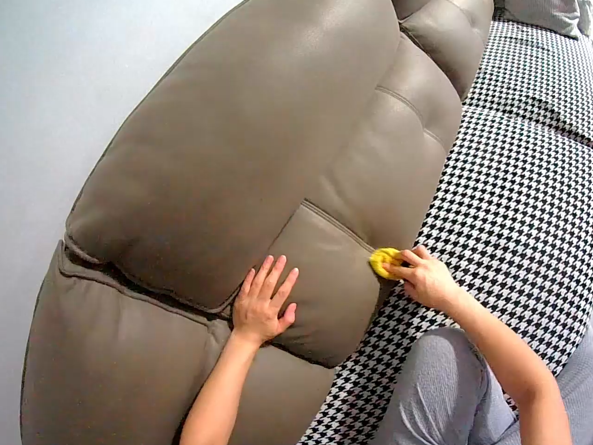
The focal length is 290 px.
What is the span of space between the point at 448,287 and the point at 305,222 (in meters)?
0.277

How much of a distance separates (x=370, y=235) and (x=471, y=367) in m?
0.306

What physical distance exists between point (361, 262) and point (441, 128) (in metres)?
0.373

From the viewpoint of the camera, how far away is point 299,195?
1.566 feet

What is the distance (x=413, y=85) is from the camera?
552 millimetres

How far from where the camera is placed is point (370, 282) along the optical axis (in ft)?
1.773

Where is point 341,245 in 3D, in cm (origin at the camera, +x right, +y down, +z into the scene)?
(8.3, 4.3, 52.0)

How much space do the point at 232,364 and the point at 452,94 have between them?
794mm

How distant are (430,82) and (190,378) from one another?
30.76 inches

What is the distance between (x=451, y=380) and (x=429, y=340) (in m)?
0.083

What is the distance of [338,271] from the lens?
53.0cm

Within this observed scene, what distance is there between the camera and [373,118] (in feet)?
1.656

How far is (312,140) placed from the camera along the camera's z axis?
461 mm

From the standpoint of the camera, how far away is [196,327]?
44.6cm

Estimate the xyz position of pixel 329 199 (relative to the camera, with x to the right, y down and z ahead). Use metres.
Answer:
(0.057, -0.040, 0.498)

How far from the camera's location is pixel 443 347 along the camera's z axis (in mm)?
394

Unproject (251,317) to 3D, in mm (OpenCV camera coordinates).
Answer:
(-79, 161, 467)

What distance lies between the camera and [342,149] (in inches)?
19.31
